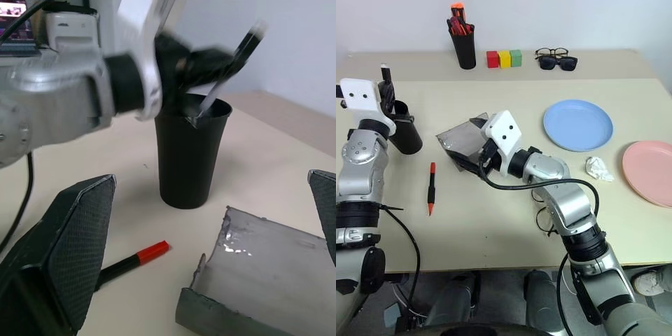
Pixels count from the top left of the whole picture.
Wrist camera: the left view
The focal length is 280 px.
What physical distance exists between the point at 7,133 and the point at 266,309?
0.721 ft

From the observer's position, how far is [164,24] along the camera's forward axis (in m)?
0.209

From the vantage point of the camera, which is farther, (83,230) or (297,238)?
(297,238)

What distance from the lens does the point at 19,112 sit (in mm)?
171

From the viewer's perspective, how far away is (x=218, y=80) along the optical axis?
0.238 meters

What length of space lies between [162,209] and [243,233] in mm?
98

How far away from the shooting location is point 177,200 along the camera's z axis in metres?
0.311

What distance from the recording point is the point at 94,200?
8.3 cm

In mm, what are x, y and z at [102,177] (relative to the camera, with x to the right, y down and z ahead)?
(-22, 3, 93)

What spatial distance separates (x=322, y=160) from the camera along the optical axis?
428 mm

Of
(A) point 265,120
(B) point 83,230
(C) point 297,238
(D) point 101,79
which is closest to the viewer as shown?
(B) point 83,230

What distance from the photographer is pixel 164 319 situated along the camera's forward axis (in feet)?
0.669

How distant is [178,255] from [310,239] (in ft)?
0.404

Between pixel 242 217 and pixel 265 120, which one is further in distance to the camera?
pixel 265 120

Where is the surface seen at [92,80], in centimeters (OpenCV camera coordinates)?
(-5.1, -5.9, 18.7)

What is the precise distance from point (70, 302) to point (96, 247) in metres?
0.019

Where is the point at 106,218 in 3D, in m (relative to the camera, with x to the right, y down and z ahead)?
(-0.020, 0.017, 0.094)

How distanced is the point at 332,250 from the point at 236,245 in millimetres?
185

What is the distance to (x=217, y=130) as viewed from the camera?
0.268 m

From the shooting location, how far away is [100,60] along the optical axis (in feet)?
0.624

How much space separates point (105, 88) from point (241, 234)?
6.97 inches

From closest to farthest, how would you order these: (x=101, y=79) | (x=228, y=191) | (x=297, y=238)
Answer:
(x=101, y=79) < (x=297, y=238) < (x=228, y=191)
